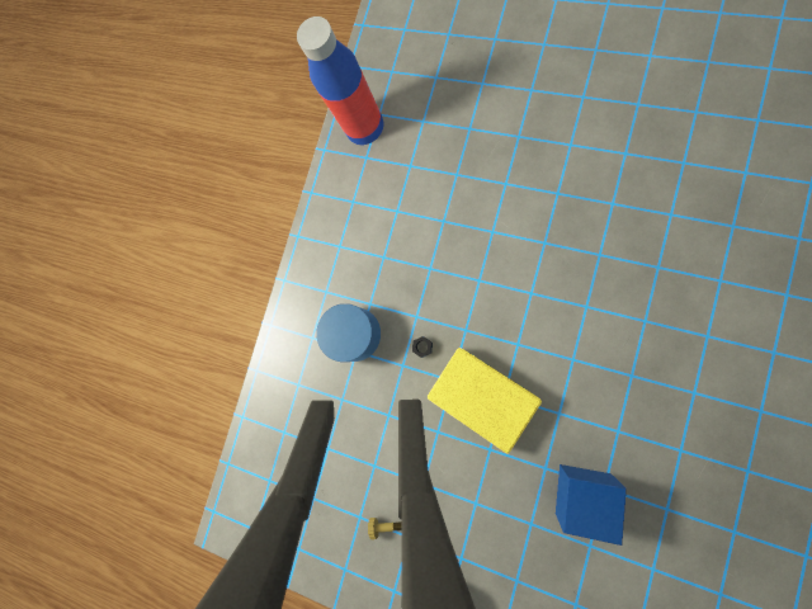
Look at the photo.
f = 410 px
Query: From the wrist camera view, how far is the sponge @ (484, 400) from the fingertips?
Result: 0.283 metres
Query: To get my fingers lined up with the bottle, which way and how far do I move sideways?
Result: 0.042 metres to the left
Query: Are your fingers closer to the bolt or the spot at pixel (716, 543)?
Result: the bolt
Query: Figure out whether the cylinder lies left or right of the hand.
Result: left
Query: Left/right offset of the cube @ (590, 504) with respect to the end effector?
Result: 0.168 metres to the right
